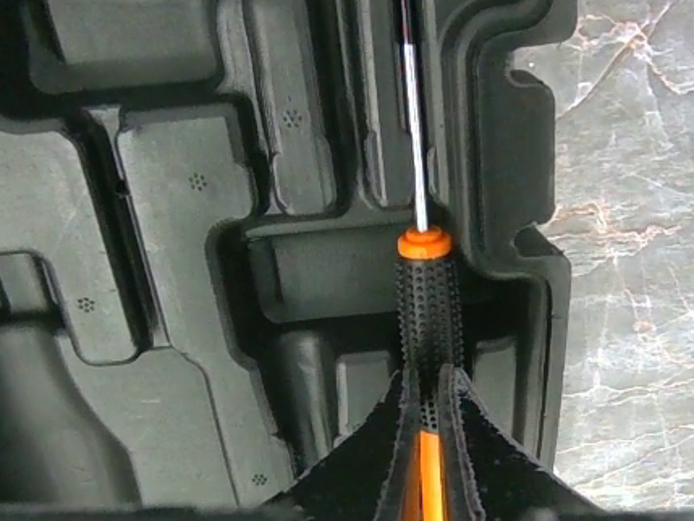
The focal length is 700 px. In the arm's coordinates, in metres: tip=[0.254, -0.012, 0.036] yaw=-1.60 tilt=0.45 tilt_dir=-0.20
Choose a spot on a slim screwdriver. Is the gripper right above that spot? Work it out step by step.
Slim screwdriver: at (424, 300)
Going straight down, the gripper lands at: (422, 317)
Error right in the picture ≈ -0.002 m
Error up in the picture ≈ 0.020 m
Picture right, in the arm's axes = (cos(yaw), sin(yaw)) = (cos(-1.60), sin(-1.60)) = (-0.029, -1.000)
Picture up, in the arm's axes = (-sin(yaw), cos(yaw)) = (1.000, -0.029)
Move = error right · picture right + error up · picture up = -0.002 · (-0.029, -1.000) + 0.020 · (1.000, -0.029) = (0.020, 0.001) m
New position = tip + move = (0.254, -0.012) + (0.020, 0.001) = (0.274, -0.011) m
Distance to move = √(0.020² + 0.001²) = 0.02002 m
Lined up (within 0.02 m)? 0.02002 ≥ 0.02, so no
